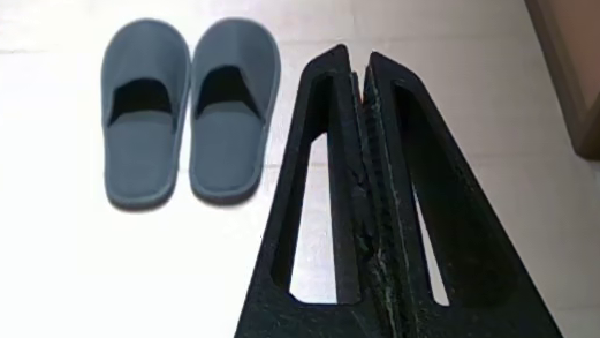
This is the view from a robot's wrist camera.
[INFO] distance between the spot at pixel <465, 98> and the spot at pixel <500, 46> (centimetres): 10.9
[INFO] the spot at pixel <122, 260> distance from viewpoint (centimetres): 80.5
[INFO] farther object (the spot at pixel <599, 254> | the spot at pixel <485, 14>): spot at pixel <485, 14>
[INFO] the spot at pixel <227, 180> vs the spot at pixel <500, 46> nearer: spot at pixel <227, 180>
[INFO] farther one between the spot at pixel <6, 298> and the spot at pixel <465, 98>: spot at pixel <465, 98>
